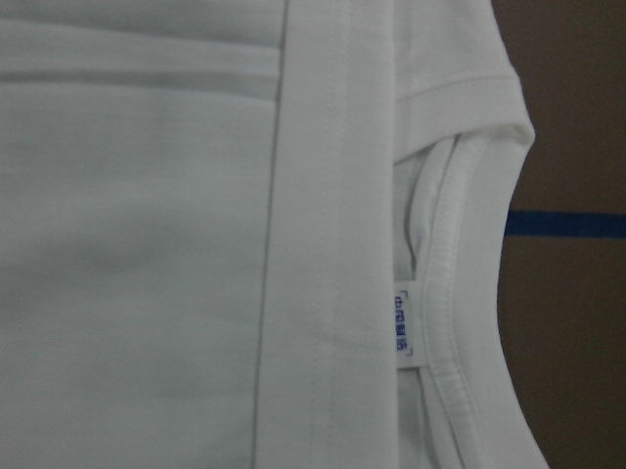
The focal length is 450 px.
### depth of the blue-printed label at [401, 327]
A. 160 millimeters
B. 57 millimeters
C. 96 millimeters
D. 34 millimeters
A.

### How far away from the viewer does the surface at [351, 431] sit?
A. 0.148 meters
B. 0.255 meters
A.

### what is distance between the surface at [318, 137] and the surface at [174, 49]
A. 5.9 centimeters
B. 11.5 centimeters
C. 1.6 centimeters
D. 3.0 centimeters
A.

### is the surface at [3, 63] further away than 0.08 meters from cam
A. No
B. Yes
B.

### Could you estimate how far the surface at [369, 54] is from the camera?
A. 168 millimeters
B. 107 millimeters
A.

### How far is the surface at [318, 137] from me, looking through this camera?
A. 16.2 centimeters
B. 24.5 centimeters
A.

